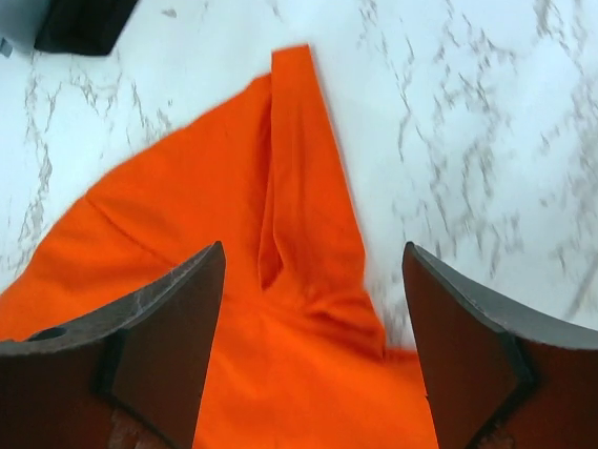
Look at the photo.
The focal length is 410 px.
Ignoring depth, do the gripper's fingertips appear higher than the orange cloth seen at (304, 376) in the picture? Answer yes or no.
yes
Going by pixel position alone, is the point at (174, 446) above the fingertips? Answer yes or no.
no
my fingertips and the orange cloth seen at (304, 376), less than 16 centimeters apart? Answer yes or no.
yes
